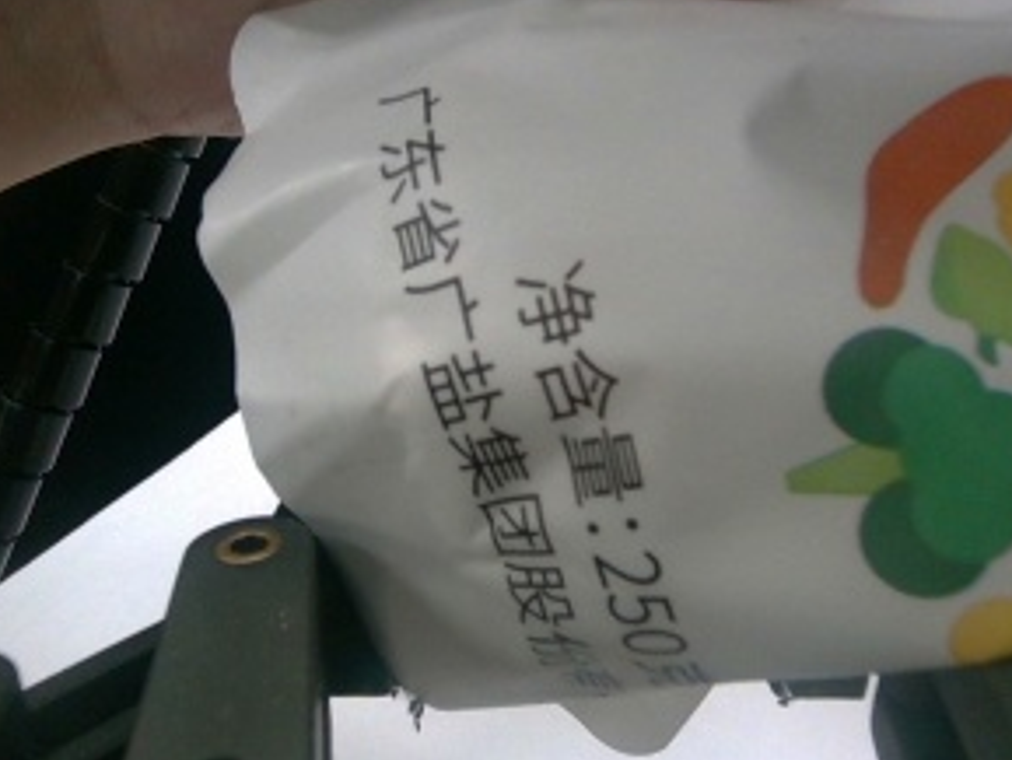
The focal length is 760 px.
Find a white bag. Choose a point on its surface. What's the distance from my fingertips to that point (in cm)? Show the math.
Where the fingertips would meet: pixel (559, 415), depth ≈ 11.2 cm
White bag: pixel (667, 355), depth ≈ 6.3 cm
Forward = object depth - fingertip depth = 6.3 - 11.2 = -4.9 cm
Right of the fingertips ≈ 0.5 cm
Down from the fingertips ≈ -0.8 cm
Distance = √(forward² + right² + down²) = √((-4.9)² + 0.5² + (-0.8)²) = 5.0 cm
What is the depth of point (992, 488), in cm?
6.0
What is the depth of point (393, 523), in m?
0.07
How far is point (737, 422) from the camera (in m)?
0.06
